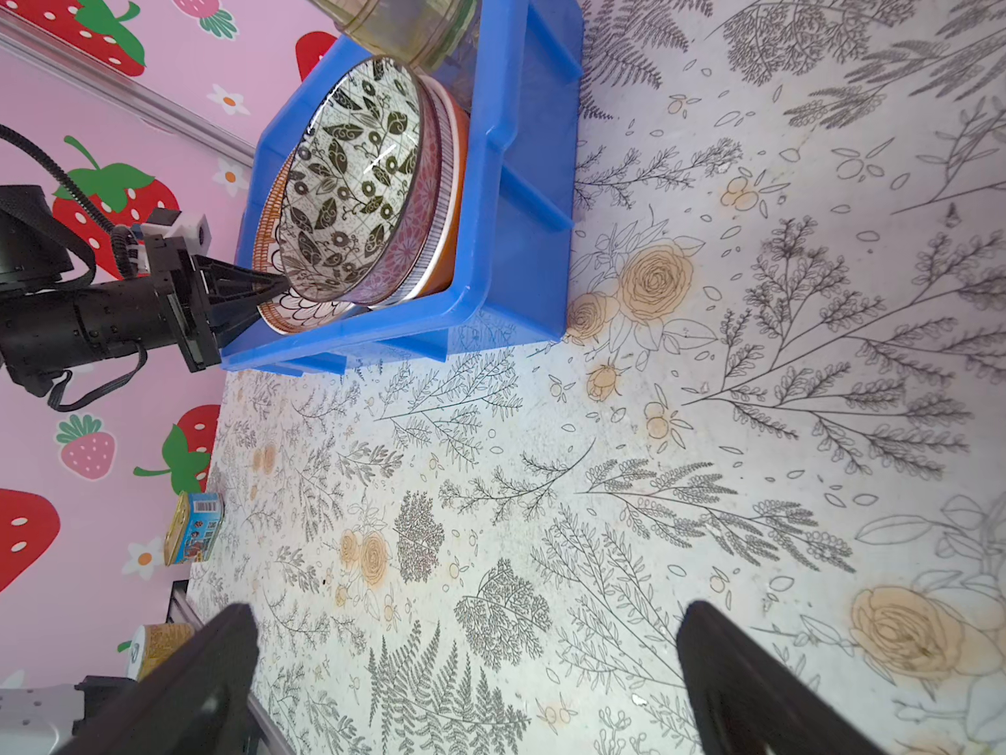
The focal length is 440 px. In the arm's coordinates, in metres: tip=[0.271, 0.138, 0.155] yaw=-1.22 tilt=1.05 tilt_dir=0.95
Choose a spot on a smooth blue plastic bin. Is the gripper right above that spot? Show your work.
Smooth blue plastic bin: pixel (503, 302)
Where the gripper would land: (694, 582)
Error right in the picture ≈ -0.048 m
Error up in the picture ≈ 0.123 m
Picture right, in the arm's axes = (cos(yaw), sin(yaw)) = (cos(-1.22), sin(-1.22)) = (0.344, -0.939)
Picture up, in the arm's axes = (-sin(yaw), cos(yaw)) = (0.939, 0.344)
Move = error right * picture right + error up * picture up = -0.048 * (0.344, -0.939) + 0.123 * (0.939, 0.344) = (0.099, 0.087) m
Goal = tip + move = (0.271, 0.138) + (0.099, 0.087) = (0.370, 0.225) m
Distance to move = sqrt(0.099^2 + 0.087^2) = 0.132 m
Lined up (within 0.02 m)? 0.132 >= 0.02, so no
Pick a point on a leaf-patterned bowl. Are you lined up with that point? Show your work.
Leaf-patterned bowl: pixel (359, 191)
Where the gripper would land: (694, 582)
Error right in the picture ≈ -0.130 m
Error up in the picture ≈ 0.214 m
Picture right, in the arm's axes = (cos(yaw), sin(yaw)) = (cos(-1.22), sin(-1.22)) = (0.344, -0.939)
Picture up, in the arm's axes = (-sin(yaw), cos(yaw)) = (0.939, 0.344)
Move = error right * picture right + error up * picture up = -0.130 * (0.344, -0.939) + 0.214 * (0.939, 0.344) = (0.156, 0.196) m
Goal = tip + move = (0.271, 0.138) + (0.156, 0.196) = (0.427, 0.334) m
Distance to move = sqrt(0.156^2 + 0.196^2) = 0.251 m
Lined up (within 0.02 m)? 0.251 >= 0.02, so no
